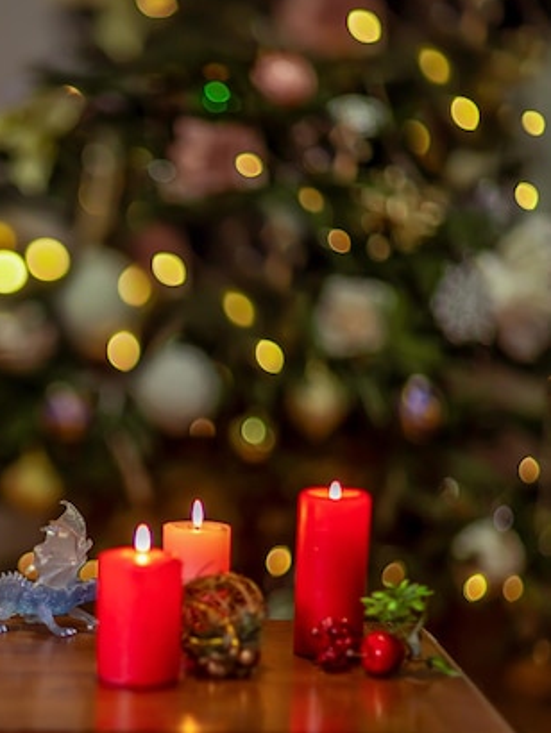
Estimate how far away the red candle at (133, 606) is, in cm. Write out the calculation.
Edges: (141, 523), (138, 689)
Actual size ≈ 13.8 cm
Apparent size = sqrt((141 - 138)^2 + (689 - 523)^2) = 166 px
Focal length ≈ 2760 px
Depth = focal length * actual size / apparent size = 2760 * 13.8 / 166 = 229.4 cm
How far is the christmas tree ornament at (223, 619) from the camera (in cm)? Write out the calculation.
Edges: (223, 572), (223, 679)
Actual size ≈ 9.1 cm
Apparent size = 679 - 572 = 107 px
Depth = focal length * actual size / apparent size = 2760 * 9.1 / 107 = 234.7 cm
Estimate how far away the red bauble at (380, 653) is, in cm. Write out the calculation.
Edges: (382, 628), (382, 678)
Actual size ≈ 4.2 cm
Apparent size = 678 - 628 = 50 px
Depth = focal length * actual size / apparent size = 2760 * 4.2 / 50 = 231.8 cm
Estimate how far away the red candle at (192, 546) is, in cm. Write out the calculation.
Edges: (196, 499), (196, 578)
Actual size ≈ 7.0 cm
Apparent size = 578 - 499 = 79 px
Depth = focal length * actual size / apparent size = 2760 * 7.0 / 79 = 244.6 cm
